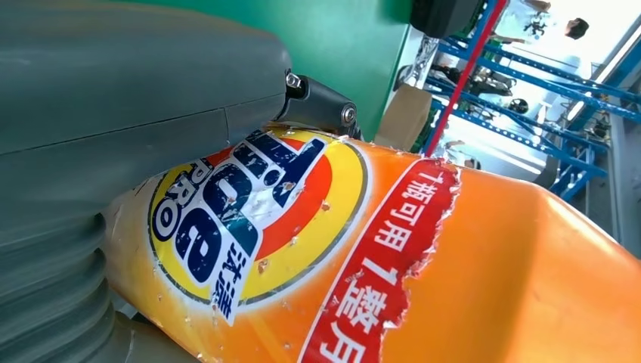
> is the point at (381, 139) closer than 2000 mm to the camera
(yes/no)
yes
